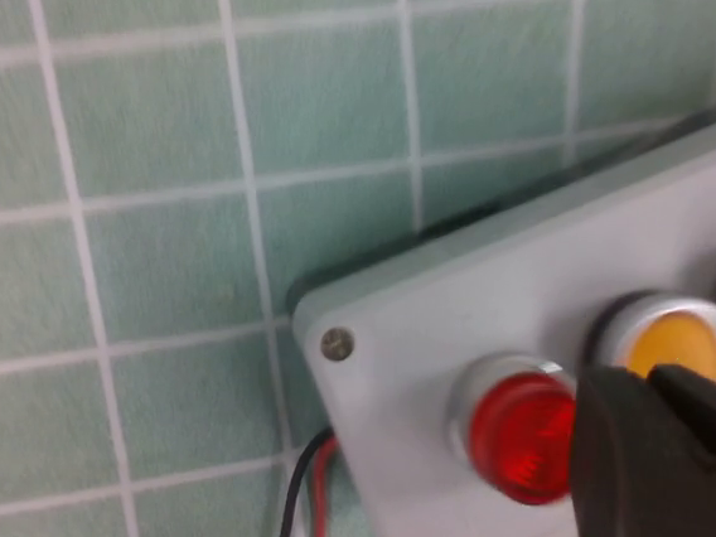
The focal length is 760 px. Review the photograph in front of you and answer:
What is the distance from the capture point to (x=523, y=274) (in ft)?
0.528

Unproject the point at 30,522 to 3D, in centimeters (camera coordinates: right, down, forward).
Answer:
(-9.3, 7.2, 21.7)

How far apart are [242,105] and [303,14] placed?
29 millimetres

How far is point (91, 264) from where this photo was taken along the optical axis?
8.26 inches

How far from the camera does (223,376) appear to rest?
220 millimetres

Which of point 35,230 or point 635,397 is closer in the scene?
point 635,397

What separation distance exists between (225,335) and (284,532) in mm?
62

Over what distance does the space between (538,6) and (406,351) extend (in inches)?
4.41

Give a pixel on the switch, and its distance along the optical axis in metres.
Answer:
(525, 434), 0.145 metres

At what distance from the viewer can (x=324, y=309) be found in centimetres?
16.1

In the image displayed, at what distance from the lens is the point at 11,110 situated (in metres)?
0.200

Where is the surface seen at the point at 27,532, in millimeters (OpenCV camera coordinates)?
(-94, 75, 218)

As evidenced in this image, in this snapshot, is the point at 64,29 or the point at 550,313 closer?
the point at 550,313

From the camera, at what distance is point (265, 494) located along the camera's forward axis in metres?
0.227

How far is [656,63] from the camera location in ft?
0.731

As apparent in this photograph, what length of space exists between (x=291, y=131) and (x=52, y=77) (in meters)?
0.064

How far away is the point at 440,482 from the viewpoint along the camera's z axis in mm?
167
